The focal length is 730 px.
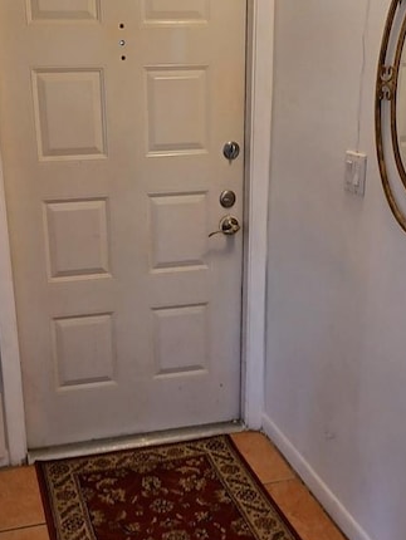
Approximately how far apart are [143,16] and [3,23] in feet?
1.54

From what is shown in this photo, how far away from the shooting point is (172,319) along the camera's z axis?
9.26ft

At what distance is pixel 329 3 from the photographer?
2220 mm

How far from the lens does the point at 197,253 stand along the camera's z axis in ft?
9.14

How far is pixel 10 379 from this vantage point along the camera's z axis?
102 inches

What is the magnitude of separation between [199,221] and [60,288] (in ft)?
1.87

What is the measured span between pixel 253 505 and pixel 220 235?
39.2 inches

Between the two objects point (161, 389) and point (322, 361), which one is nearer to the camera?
point (322, 361)

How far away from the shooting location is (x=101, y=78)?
2522 mm

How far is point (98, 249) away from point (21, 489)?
905 millimetres

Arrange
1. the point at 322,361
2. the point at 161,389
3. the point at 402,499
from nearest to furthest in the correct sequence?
the point at 402,499, the point at 322,361, the point at 161,389

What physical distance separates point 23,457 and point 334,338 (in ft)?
4.13

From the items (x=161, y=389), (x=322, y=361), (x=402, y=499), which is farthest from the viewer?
(x=161, y=389)

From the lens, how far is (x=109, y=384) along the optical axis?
9.22ft

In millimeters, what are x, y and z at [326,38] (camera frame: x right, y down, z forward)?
(370, -698, 2259)

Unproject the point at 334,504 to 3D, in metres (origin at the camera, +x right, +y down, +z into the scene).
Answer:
(0.43, 0.77, 2.39)

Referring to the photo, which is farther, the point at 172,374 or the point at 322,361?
the point at 172,374

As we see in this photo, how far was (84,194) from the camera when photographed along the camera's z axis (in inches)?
102

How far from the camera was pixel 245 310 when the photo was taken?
2.88m

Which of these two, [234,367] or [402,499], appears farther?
[234,367]

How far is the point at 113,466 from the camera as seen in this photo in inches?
107

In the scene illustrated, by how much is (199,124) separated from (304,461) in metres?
1.27

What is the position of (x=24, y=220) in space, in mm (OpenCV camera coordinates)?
(-627, -173, 2558)
